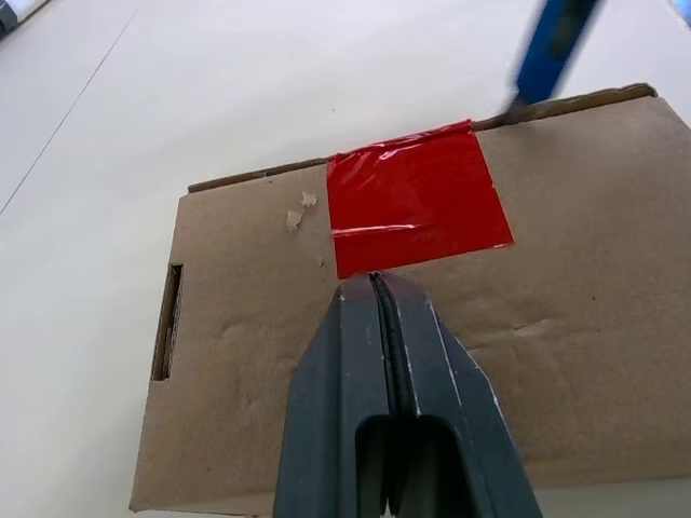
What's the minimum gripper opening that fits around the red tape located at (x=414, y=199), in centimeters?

roughly 4.5 centimeters

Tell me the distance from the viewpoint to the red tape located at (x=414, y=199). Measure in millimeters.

roughly 119 millimeters

